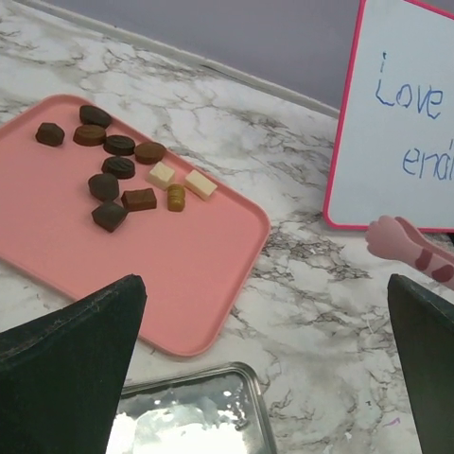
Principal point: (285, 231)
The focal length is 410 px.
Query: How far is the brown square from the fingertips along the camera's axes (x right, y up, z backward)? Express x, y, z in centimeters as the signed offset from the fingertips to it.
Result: (-15.1, 5.5, -30.0)
